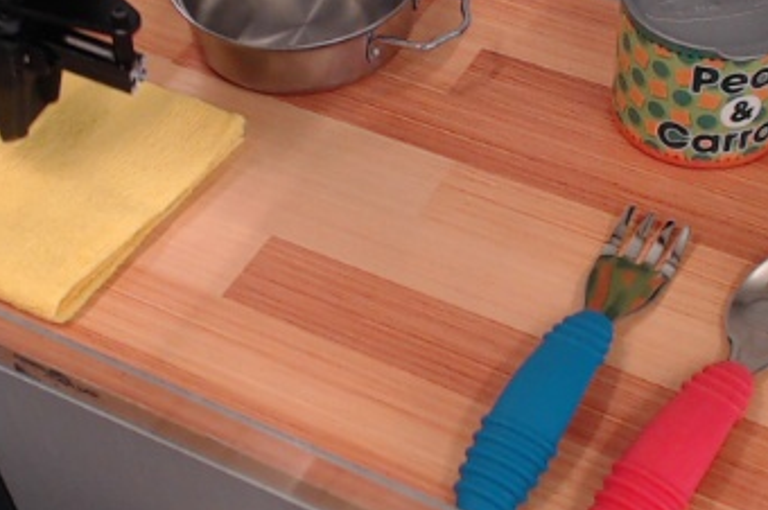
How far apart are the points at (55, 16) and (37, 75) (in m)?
0.030
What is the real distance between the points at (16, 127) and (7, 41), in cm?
4.1
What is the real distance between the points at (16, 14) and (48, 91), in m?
0.046
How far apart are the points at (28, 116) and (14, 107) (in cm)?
0.5
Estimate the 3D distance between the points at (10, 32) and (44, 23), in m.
0.011
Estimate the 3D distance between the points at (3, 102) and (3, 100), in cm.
0.1
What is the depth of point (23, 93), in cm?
45.2
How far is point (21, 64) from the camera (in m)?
0.441
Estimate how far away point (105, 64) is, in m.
0.441
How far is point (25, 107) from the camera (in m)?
0.458
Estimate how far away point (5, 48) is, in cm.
43.9
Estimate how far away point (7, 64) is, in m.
0.444
